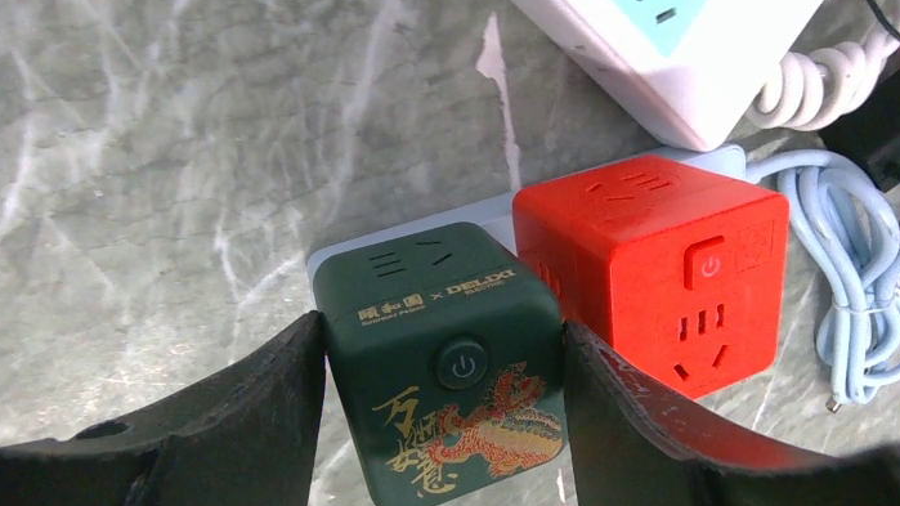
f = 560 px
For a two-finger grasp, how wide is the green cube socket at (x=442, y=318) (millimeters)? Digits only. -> 54
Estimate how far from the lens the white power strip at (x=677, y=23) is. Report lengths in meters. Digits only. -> 0.184
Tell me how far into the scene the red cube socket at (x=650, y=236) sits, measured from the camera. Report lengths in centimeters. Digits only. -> 13.8
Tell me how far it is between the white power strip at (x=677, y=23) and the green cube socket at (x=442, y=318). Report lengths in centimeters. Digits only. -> 13.2
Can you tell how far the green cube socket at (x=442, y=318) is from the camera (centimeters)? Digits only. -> 12.5
